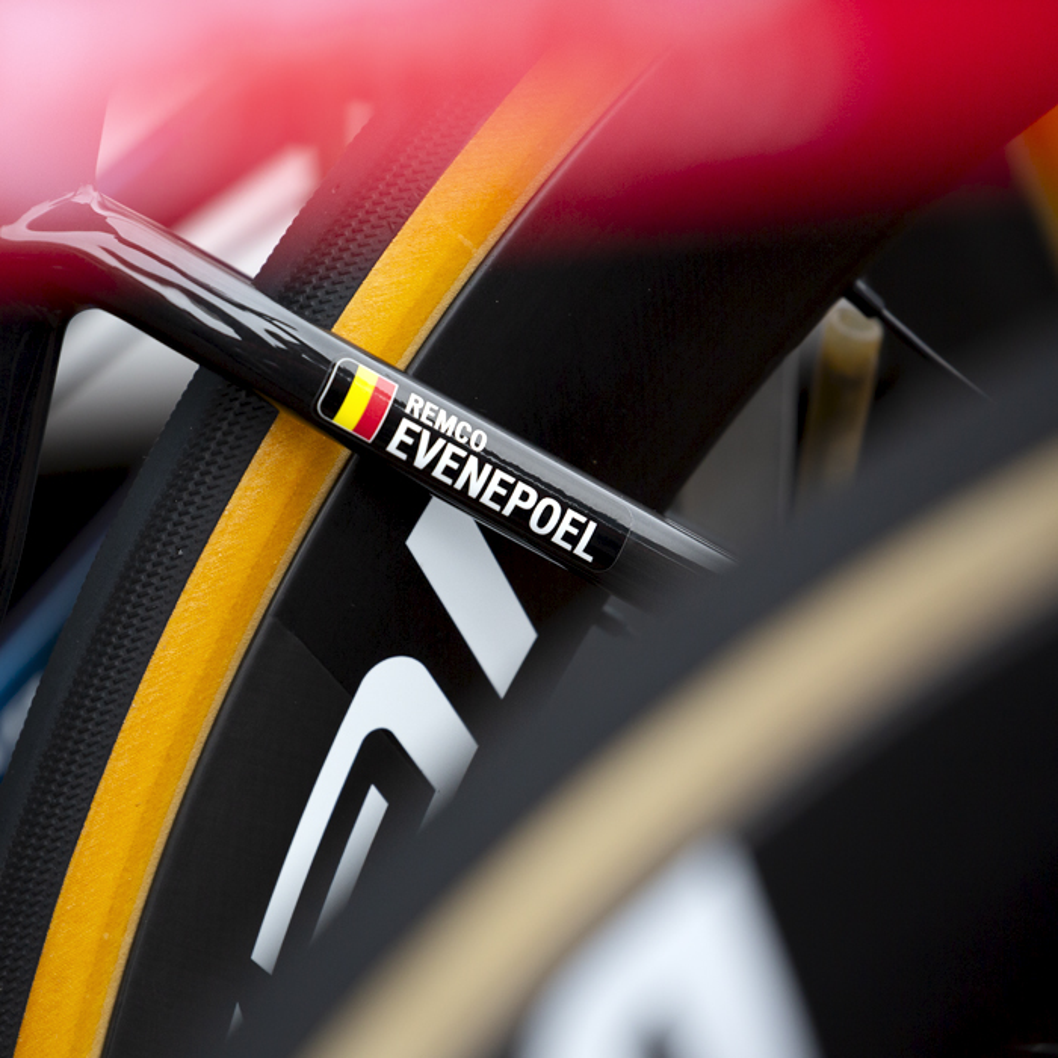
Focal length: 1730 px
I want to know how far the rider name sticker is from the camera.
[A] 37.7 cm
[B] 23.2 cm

A

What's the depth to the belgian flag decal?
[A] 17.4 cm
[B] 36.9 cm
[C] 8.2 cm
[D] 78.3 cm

B

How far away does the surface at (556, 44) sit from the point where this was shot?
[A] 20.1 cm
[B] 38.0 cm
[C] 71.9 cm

B

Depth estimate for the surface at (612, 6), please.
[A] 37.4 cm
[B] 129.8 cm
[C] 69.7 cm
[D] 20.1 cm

A

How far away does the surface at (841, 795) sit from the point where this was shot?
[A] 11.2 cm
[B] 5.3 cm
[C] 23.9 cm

C

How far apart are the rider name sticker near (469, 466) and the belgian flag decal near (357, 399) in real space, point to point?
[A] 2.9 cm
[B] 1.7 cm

A

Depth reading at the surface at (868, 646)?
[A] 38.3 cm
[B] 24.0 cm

B

